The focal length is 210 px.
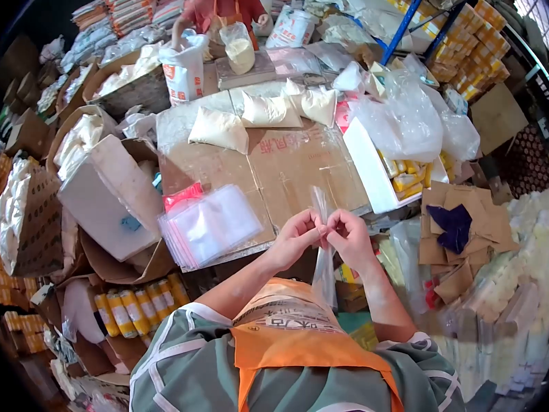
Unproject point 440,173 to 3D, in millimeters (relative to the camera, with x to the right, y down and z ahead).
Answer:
(853, -157, 829)

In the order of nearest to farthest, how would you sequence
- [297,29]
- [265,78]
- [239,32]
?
[239,32], [265,78], [297,29]

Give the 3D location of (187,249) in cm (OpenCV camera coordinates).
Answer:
(-37.7, 18.9, 84.6)

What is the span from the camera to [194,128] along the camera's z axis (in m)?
0.943

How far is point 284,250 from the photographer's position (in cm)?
35.2

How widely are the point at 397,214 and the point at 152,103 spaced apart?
189.5cm

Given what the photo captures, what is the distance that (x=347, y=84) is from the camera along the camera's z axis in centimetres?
95.0

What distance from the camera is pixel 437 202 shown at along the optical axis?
0.765 meters

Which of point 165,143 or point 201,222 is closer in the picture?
point 201,222

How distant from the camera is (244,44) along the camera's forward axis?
2.697 feet

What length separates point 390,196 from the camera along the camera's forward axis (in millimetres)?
786

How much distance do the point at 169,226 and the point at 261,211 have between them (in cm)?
42.3

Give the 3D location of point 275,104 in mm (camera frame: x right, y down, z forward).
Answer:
(-2, -500, 956)

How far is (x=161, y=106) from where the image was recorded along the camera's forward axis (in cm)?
144.8

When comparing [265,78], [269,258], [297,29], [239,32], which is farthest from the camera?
[297,29]

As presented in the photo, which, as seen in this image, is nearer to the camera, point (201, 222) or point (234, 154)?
point (201, 222)

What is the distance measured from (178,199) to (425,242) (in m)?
1.103

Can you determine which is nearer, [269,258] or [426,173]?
[269,258]

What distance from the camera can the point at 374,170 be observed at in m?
0.824

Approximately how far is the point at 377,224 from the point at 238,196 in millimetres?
715

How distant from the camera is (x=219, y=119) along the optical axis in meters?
0.921

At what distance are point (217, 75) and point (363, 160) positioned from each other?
916mm

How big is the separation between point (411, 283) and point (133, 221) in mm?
1577
